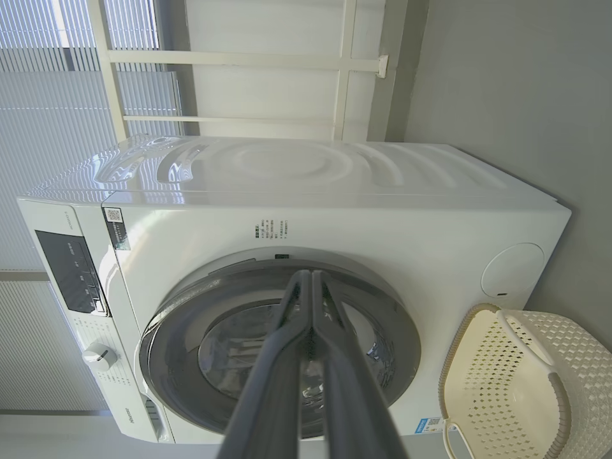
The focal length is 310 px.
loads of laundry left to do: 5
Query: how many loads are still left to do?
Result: 5 loads
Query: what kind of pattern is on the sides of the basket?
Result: lots of small holes
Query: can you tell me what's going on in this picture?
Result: a sideways view from a gripper pointed at a white front-loading washer with its dark round door shut and a laundry basket on the floor by it.
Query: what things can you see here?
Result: a white washing machine, a cream plastic basket, a pale railing, window blinds and the gripper's fingers.
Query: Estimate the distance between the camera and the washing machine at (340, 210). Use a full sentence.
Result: The z-distance from the camera to the washing machine at (340, 210) is 41.7cm.
